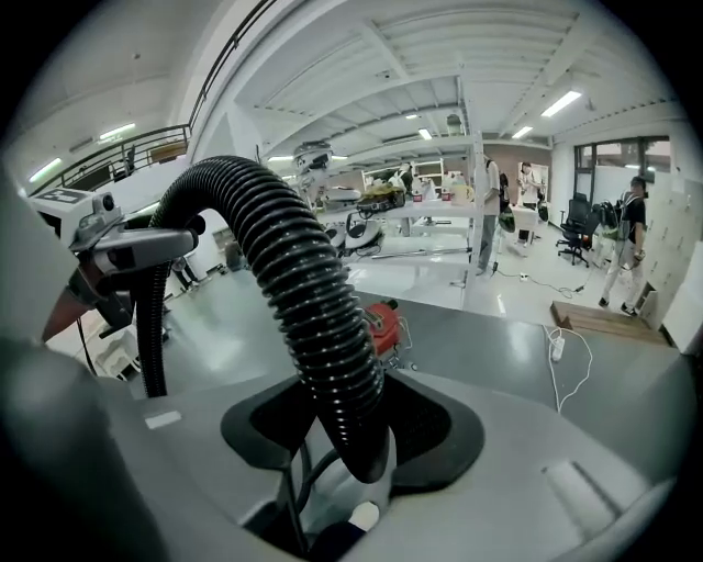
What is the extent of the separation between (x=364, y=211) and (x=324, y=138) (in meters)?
1.162

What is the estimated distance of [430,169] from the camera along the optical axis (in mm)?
4720

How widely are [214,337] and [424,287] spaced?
2.342 meters

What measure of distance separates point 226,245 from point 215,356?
12.564 ft

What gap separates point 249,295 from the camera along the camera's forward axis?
2.135m

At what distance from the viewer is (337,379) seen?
0.206 feet

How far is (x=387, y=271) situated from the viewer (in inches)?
83.33

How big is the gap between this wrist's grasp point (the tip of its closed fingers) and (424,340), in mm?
1060

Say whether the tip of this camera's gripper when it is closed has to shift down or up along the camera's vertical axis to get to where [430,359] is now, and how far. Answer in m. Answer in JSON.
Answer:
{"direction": "down", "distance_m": 0.385}

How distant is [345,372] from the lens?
0.064m

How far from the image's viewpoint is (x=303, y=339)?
0.204 ft

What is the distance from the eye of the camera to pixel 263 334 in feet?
4.582

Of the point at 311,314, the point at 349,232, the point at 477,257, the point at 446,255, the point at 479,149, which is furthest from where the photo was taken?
the point at 349,232

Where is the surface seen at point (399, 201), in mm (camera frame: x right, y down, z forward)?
(354, -628, 1149)

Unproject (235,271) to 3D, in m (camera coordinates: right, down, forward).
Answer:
(-2.641, -0.302, 3.330)

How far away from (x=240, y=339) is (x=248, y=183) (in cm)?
177.1

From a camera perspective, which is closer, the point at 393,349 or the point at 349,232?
the point at 393,349

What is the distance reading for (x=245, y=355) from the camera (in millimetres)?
1206

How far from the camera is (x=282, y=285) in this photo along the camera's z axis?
0.060 m

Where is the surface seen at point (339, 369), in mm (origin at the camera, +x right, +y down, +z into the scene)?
(-5, 34, 63)

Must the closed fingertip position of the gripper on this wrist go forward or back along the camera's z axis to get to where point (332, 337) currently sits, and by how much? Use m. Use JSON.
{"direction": "back", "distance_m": 0.045}

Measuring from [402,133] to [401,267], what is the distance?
465.7cm

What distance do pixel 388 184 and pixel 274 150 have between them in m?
1.305

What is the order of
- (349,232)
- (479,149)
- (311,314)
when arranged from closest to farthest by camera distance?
(311,314), (479,149), (349,232)

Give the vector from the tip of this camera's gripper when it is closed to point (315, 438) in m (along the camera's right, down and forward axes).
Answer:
(-0.141, 0.575, 0.422)

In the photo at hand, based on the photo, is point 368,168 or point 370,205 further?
point 368,168

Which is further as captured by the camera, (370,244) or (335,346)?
(370,244)
